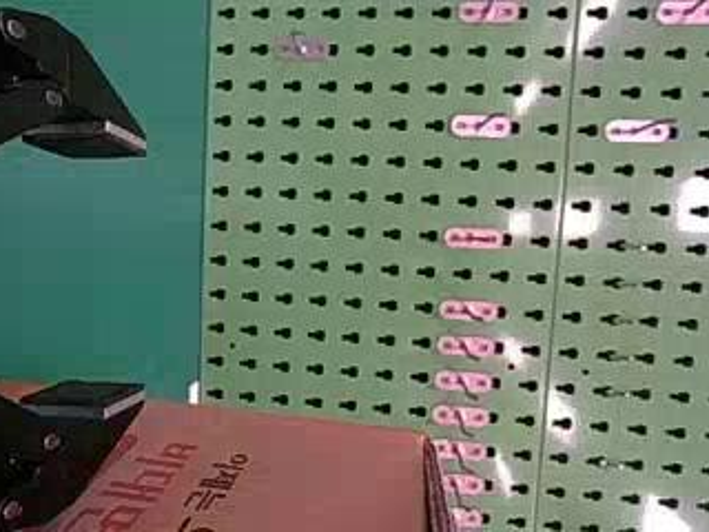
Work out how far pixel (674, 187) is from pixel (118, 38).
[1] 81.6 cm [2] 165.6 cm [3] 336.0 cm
1

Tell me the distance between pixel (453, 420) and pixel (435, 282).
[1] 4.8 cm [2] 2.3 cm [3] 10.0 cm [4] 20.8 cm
4

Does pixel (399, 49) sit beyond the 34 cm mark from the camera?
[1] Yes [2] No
1

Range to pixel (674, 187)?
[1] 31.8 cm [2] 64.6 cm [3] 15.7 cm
2

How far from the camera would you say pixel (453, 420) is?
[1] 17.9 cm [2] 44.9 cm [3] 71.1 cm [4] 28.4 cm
3

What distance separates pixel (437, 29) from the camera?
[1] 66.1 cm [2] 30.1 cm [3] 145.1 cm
1

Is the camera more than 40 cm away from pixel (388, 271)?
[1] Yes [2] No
1

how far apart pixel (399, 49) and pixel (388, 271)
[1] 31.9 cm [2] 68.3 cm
1

